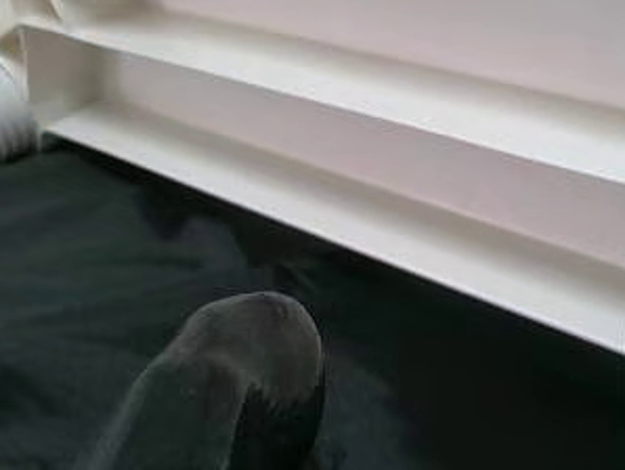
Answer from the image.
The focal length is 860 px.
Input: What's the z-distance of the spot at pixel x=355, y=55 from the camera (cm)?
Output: The spot at pixel x=355, y=55 sits about 30.5cm away.
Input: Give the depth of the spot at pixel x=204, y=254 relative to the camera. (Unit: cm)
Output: About 33.3cm from the camera.
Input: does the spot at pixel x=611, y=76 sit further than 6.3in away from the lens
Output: yes
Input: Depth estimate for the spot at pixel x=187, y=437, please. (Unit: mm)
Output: It's about 66mm away.
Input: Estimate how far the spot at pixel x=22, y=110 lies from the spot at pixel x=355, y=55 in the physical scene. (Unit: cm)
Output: My estimate is 20.1cm.
